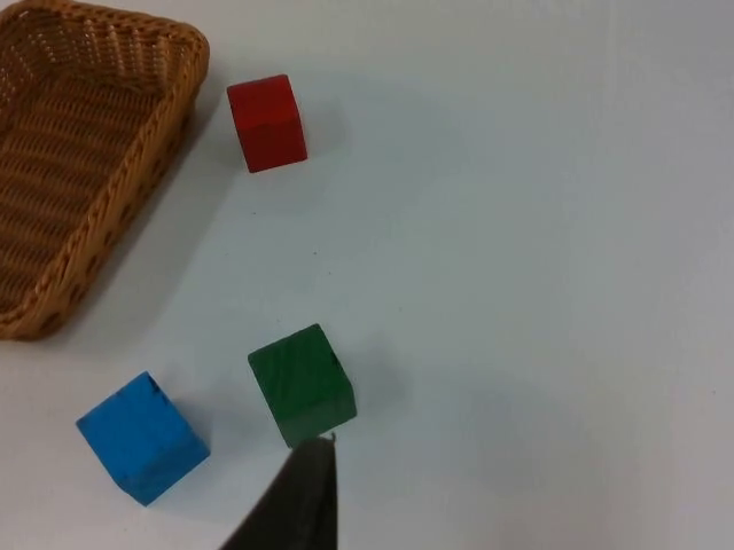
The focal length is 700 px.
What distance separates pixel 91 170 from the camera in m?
0.559

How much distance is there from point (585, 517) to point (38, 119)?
0.520 metres

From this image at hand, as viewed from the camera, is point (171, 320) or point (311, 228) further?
point (311, 228)

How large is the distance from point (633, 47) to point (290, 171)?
12.47 inches

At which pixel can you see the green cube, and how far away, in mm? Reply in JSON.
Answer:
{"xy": [302, 384], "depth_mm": 410}

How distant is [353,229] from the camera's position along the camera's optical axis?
1.732 ft

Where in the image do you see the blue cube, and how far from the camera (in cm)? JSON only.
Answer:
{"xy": [142, 435], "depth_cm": 40.2}

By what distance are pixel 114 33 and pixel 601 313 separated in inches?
17.41

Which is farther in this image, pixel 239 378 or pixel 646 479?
pixel 239 378

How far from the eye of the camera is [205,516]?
1.396ft

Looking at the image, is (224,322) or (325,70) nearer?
(224,322)

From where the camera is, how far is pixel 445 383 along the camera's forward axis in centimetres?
45.9

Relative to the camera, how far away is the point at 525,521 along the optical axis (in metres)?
0.412

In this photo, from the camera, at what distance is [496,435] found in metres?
0.439

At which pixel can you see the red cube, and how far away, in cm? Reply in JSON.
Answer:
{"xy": [265, 123], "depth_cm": 52.1}

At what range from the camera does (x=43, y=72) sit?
609 mm

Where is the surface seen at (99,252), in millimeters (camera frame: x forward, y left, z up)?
(508, 192, 30)

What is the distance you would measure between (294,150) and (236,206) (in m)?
0.063

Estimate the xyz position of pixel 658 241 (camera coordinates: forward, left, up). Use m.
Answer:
(0.505, -0.210, 0.038)

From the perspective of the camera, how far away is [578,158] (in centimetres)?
55.0
